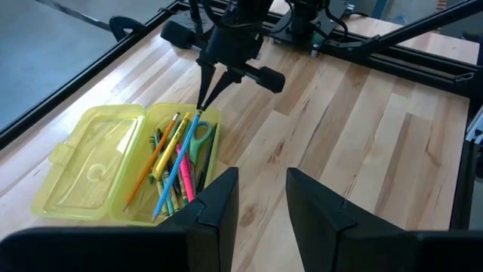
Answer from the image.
left/right distance from the fingertips to the blue pencil near column 172, row 176
(Unit: meters)
=> Left: 0.122 meters
how much do we shift the wrist sideways to center the fingers on the open yellow-green supply box near column 114, row 171
(Unit: meters)
=> Left: 0.237 meters
how far forward must the claw go to be level with the open yellow-green supply box near column 114, row 171
(Unit: meters)
=> Approximately 0.282 meters
Suppose you drive the end effector forward by 0.37 meters. Would you still come up short of the blue pencil near column 172, row 176?
=> No
